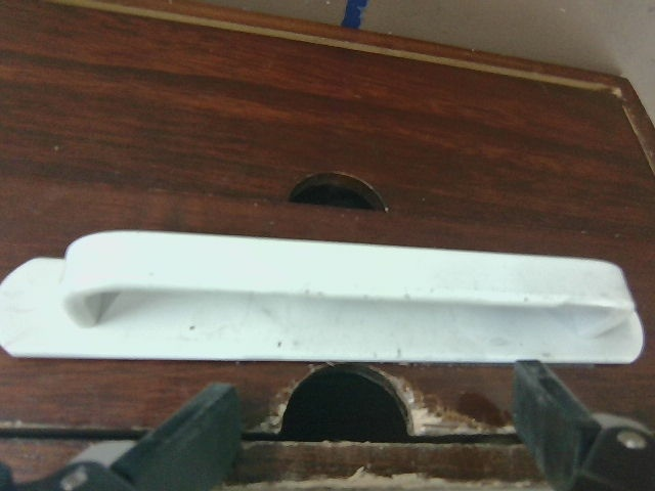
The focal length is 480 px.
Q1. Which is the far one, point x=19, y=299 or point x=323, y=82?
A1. Point x=323, y=82.

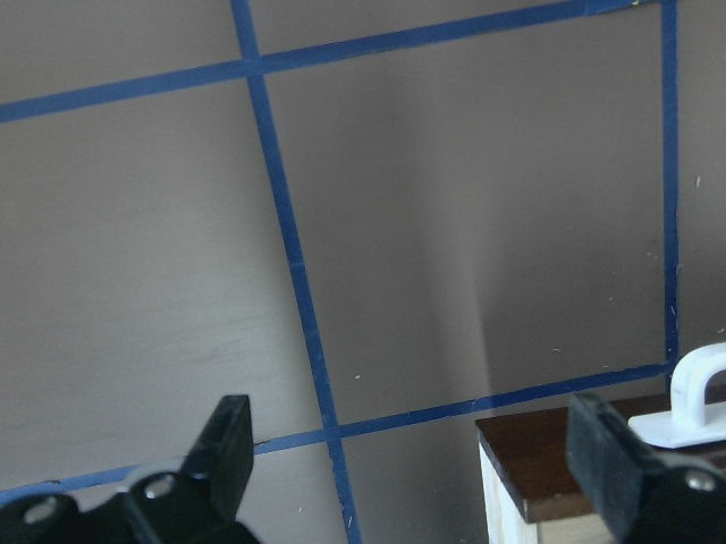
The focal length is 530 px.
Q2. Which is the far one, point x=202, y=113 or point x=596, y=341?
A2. Point x=596, y=341.

